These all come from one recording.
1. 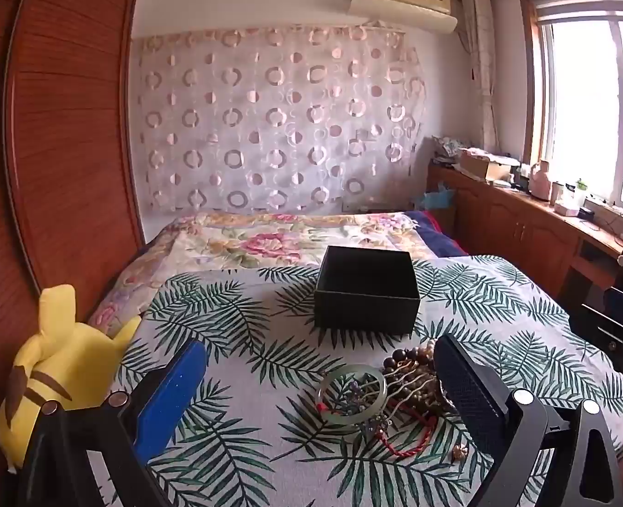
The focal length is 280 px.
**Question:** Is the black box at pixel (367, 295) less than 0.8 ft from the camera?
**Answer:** no

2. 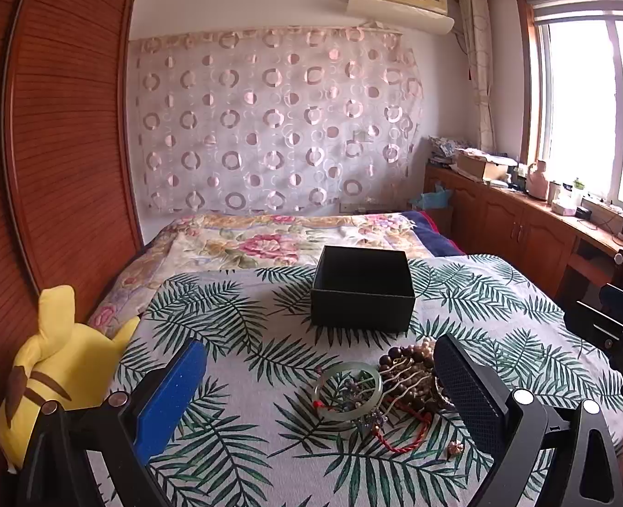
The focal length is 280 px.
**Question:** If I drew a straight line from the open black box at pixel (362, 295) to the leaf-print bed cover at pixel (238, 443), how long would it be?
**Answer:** 0.7 ft

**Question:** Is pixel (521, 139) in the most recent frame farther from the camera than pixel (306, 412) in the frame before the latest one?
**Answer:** yes

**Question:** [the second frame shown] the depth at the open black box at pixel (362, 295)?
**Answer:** 1.1 ft

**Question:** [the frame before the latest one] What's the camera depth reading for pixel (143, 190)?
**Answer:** 6.5 ft

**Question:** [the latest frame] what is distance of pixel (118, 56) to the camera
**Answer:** 2.6 ft

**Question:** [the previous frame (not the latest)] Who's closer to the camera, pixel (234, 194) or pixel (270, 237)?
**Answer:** pixel (270, 237)

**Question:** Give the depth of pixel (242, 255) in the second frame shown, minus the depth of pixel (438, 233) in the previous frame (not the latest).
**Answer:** -0.6 ft

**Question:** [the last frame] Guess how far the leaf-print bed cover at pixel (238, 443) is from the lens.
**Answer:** 0.7 ft

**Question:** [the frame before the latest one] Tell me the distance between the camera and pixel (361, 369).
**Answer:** 0.9 ft

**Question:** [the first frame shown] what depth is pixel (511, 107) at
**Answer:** 5.0 ft

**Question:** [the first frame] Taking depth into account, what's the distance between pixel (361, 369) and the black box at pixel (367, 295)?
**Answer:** 0.3 ft

